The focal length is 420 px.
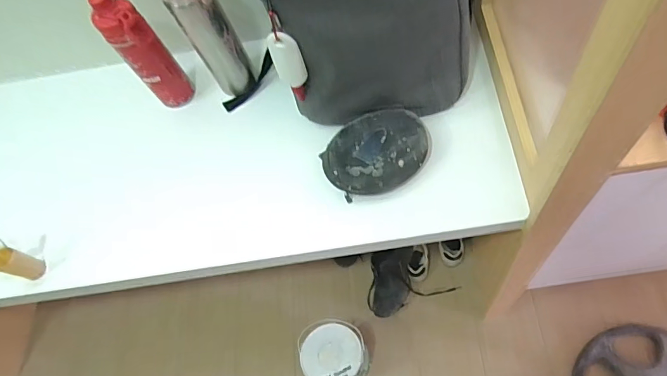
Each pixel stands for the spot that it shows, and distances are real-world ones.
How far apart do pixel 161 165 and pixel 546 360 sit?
4.172ft

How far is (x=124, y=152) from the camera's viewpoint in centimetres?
122.3

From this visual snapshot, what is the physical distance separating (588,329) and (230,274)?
3.823 feet

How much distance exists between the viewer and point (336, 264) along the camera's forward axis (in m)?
1.48

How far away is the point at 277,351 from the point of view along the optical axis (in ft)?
4.61

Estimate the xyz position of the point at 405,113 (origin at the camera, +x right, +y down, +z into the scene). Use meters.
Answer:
(0.124, -0.123, 0.710)

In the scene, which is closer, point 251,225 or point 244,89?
point 244,89

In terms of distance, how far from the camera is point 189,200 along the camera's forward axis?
1332mm

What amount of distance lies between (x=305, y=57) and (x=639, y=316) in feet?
4.01

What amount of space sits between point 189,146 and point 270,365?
73.7 cm

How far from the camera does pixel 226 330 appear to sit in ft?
4.79

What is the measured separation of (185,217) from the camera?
1.33 metres

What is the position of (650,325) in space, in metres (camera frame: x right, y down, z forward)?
(0.955, 0.413, 1.146)

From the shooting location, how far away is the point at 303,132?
155.1cm

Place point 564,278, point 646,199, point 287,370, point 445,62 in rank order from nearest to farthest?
1. point 445,62
2. point 646,199
3. point 564,278
4. point 287,370

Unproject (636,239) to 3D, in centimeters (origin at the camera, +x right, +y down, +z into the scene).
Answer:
(87.2, 14.6, 111.2)

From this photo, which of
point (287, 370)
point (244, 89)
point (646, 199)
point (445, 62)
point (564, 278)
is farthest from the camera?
point (287, 370)

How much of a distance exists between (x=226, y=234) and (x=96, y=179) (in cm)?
38.1

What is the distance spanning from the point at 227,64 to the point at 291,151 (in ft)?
2.37

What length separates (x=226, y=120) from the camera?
143.3cm

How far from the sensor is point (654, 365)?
3.501 ft

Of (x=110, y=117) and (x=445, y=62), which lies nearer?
(x=445, y=62)
